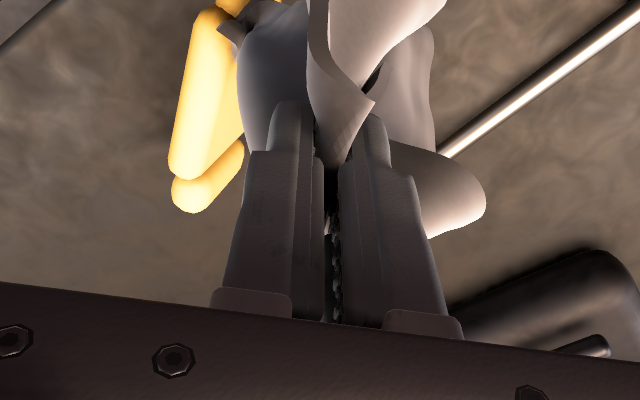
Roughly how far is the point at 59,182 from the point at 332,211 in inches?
22.69

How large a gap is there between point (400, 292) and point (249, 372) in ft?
0.12

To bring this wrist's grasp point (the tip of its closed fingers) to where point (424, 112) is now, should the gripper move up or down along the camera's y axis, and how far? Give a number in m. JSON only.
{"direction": "up", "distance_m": 0.032}

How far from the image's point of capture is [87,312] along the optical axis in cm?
6.3

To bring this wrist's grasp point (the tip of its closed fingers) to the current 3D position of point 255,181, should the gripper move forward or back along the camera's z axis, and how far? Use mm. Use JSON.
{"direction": "back", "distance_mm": 45}

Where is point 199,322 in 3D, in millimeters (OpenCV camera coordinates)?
(-15, 15, 65)

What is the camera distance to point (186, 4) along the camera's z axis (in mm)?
507

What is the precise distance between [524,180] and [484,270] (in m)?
0.15

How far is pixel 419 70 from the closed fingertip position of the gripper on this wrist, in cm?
16.3

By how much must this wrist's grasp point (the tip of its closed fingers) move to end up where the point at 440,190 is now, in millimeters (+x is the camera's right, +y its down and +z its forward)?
(44, 11, 45)

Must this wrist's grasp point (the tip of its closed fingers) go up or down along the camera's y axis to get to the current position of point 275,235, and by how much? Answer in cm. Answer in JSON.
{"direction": "down", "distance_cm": 2.1}

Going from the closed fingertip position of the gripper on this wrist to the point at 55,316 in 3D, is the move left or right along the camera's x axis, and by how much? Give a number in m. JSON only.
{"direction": "left", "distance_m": 0.031}

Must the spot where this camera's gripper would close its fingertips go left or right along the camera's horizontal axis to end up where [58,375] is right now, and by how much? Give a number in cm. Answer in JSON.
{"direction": "left", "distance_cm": 2.8}

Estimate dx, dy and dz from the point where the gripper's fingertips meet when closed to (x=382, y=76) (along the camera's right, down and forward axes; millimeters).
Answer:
(22, -29, 35)

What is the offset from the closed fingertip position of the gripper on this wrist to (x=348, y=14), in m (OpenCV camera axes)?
(0.008, -0.044, 0.015)

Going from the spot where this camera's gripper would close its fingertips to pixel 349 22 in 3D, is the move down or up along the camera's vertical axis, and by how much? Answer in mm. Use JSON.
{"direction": "up", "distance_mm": 42}

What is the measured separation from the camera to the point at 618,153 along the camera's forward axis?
0.60 meters

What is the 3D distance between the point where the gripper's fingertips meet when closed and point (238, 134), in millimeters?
394

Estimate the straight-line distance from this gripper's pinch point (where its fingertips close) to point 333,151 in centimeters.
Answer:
3.2

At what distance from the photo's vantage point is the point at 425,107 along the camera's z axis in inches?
11.22
